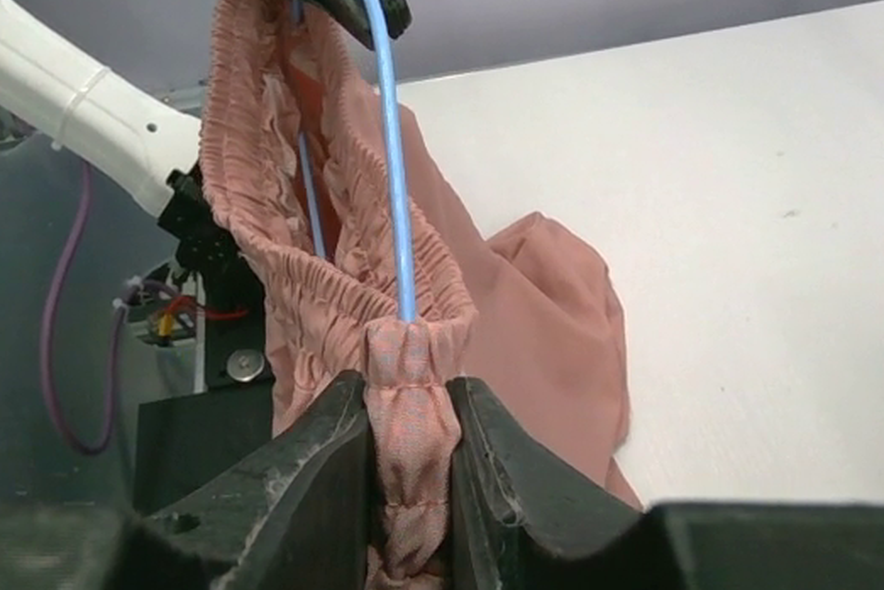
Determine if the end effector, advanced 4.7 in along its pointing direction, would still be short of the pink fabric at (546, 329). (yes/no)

Yes

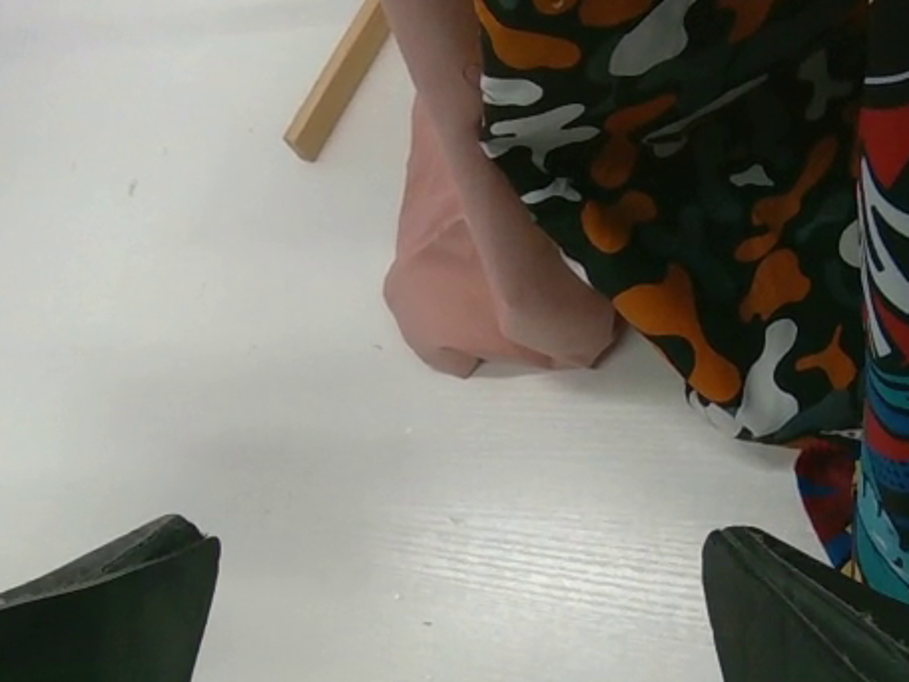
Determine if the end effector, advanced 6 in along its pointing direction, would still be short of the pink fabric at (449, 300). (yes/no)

Yes

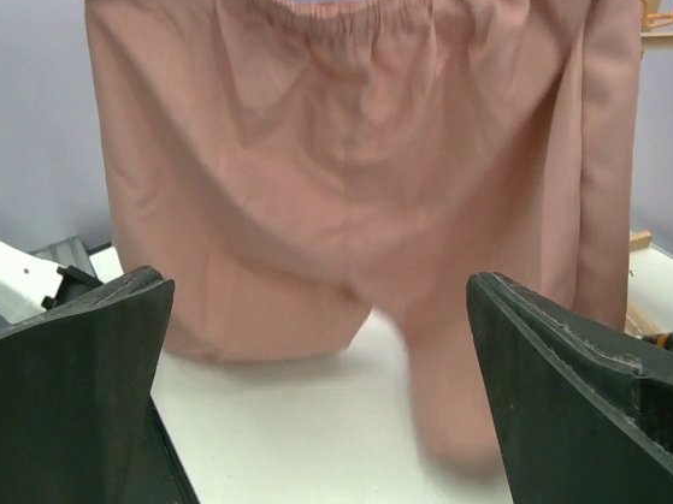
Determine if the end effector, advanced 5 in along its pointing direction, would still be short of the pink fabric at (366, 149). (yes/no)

Yes

